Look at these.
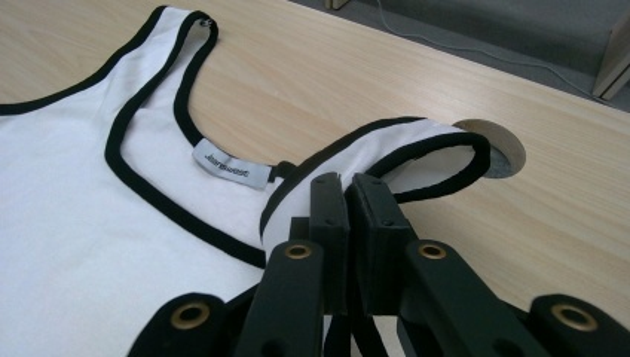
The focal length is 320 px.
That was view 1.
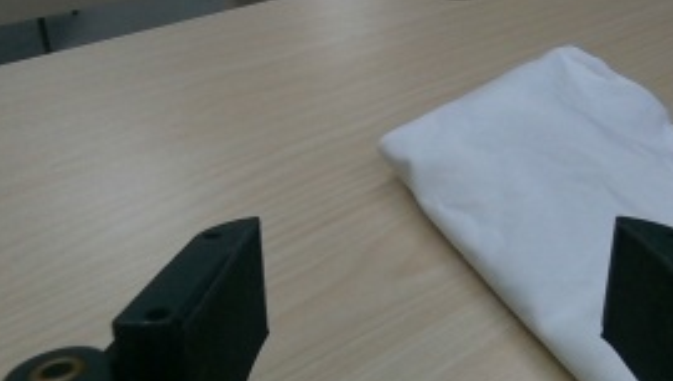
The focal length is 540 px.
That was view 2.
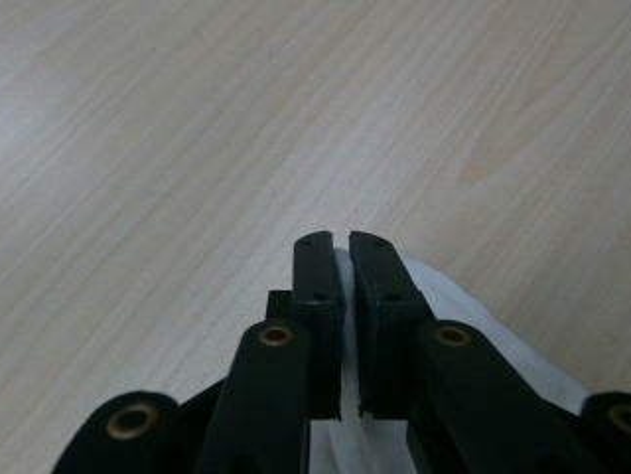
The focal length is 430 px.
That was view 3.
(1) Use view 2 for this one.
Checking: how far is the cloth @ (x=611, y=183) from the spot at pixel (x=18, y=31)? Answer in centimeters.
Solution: 248.9 cm
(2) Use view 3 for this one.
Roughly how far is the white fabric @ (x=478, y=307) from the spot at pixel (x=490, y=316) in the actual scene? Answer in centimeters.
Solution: 0.6 cm
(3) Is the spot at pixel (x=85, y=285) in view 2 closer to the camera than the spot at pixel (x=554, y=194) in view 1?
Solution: No
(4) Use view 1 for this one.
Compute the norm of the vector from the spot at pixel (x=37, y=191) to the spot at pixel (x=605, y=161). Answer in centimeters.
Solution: 34.4 cm
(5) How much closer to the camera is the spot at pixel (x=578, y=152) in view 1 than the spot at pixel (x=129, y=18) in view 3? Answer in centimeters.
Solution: 3.2 cm
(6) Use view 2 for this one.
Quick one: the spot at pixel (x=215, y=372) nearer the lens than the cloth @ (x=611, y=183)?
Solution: Yes
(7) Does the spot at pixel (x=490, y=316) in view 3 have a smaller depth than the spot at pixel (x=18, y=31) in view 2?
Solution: Yes
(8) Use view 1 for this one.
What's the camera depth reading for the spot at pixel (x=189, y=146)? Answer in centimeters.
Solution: 21.0 cm
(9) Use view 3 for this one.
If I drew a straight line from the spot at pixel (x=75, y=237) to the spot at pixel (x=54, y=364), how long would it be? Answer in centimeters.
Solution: 5.6 cm
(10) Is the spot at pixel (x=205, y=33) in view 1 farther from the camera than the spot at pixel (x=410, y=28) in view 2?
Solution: No
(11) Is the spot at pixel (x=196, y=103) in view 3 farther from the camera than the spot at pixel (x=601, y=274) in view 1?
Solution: Yes
